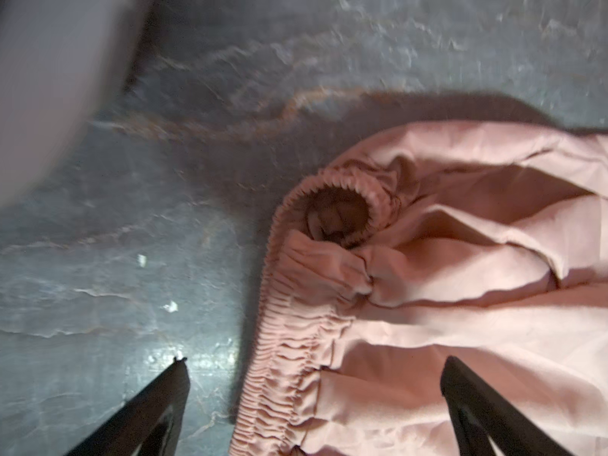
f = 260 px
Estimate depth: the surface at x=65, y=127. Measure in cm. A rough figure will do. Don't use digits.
thirteen centimetres

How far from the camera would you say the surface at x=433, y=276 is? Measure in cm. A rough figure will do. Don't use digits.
eleven centimetres

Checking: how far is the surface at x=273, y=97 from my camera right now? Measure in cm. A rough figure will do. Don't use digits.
fifteen centimetres

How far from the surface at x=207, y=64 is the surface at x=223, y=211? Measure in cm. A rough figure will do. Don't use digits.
seven centimetres

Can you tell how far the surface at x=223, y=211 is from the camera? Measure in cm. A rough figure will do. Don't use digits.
fifteen centimetres

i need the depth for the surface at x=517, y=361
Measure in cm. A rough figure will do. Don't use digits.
fifteen centimetres

